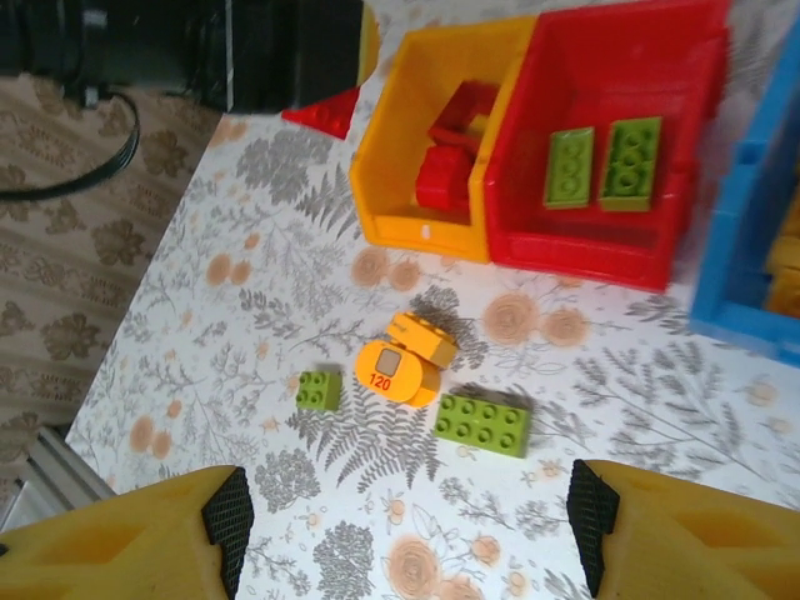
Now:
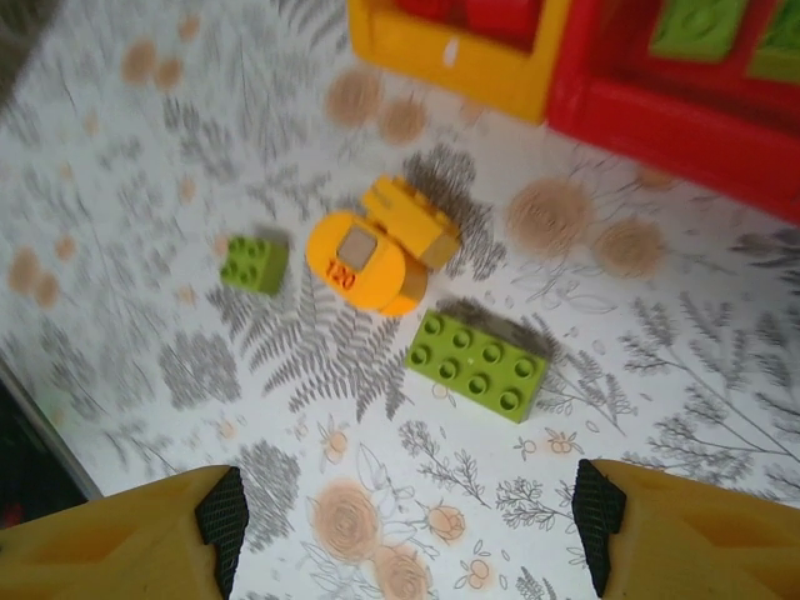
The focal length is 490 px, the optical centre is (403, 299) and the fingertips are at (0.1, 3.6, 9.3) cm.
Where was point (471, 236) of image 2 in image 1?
[463, 341]
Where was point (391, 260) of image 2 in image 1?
[412, 365]
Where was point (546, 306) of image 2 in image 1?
[521, 376]
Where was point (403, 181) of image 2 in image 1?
[411, 313]
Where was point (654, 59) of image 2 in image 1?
[550, 210]
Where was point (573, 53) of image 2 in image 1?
[492, 221]
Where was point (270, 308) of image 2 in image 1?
[334, 420]
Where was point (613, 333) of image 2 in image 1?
[567, 384]
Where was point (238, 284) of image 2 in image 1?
[309, 406]
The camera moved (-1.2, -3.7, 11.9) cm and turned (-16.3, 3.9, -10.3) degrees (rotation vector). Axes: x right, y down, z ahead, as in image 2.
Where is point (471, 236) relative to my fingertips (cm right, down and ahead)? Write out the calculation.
Same point in image 1: (463, 341)
Lens distortion: small
Corrected for the turn = (463, 341) rotated by (16.3, -3.9, 10.3) degrees = (434, 208)
Parallax in x = 434 − 471 = -37 px
Pixels from centre = 434 − 403 = 31 px
Depth = (focal length × move right − pixels from centre × move ahead) / parallax = (490 × (-1.2) − 31 × 11.9) / (-37) = (-588 − 368.9) / (-37) = -956.9 / (-37) = 25.9 cm
Right of the camera = (x − centre x) × depth / focal length = (471 − 403) × 25.9 / 490 = 3.6 cm
Down from the camera = (y − centre y) × depth / focal length = (236 − 299) × 25.9 / 490 = -3.3 cm
From the fingertips = (right, down, depth) − fingertips = (3.6, -3.3, 25.9) − (0.1, 3.6, 9.3) = (3.5, -6.9, 16.6) cm
Is that point where the fingertips would close? no
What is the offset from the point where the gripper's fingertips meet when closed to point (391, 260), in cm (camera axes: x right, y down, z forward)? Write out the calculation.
Same point in image 1: (412, 365)
Lens distortion: small
Corrected for the turn = (412, 365) rotated by (16.3, -3.9, 10.3) degrees = (379, 223)
Parallax in y = 223 − 260 = -37 px
Pixels from centre = 223 − 299 = -76 px
Depth = (focal length × move down − pixels from centre × move ahead) / parallax = (490 × (-3.7) − (-76) × 11.9) / (-37) = (-1813 − (-904.4)) / (-37) = -908.6 / (-37) = 24.6 cm
Right of the camera = (x − centre x) × depth / focal length = (391 − 403) × 24.6 / 490 = -0.6 cm
Down from the camera = (y − centre y) × depth / focal length = (260 − 299) × 24.6 / 490 = -2.0 cm
From the fingertips = (right, down, depth) − fingertips = (-0.6, -2.0, 24.6) − (0.1, 3.6, 9.3) = (-0.7, -5.6, 15.3) cm
Is that point where the fingertips would close? no
